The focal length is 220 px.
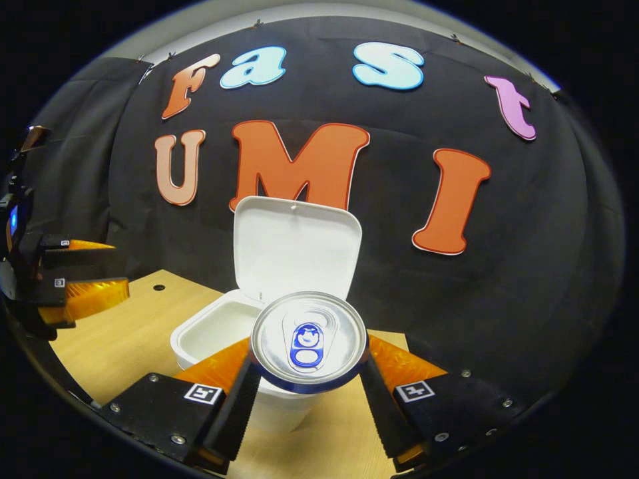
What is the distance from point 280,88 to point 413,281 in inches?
27.09

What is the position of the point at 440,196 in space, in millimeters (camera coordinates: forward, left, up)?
(433, -284, 115)

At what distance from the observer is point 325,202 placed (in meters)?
0.510

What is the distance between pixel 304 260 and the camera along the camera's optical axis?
30.7 cm

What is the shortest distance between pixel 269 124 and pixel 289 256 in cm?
39.8

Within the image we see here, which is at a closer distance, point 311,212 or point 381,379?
point 381,379

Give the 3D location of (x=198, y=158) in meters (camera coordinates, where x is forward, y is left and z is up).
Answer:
(0.544, 0.374, 0.295)

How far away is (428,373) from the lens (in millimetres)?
78

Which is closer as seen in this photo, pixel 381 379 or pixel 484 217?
pixel 381 379

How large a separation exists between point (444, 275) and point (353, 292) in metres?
0.273

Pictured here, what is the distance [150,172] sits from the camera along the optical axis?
2.033ft

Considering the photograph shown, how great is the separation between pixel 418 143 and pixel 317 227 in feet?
1.124

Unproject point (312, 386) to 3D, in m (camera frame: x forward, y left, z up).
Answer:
(0.084, 0.002, -0.085)

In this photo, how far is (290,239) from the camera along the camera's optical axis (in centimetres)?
30.2

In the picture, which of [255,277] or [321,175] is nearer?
[255,277]

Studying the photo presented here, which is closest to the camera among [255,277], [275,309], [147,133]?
[275,309]

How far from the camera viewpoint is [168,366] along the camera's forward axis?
0.338m

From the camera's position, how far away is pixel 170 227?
2.279 feet

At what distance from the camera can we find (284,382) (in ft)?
0.280

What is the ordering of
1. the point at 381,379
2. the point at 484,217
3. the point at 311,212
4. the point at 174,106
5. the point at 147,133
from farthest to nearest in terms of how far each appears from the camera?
the point at 147,133 > the point at 174,106 > the point at 484,217 > the point at 311,212 > the point at 381,379

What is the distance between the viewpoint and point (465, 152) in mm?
371

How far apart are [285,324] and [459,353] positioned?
745 mm

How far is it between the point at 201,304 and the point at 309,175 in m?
0.619
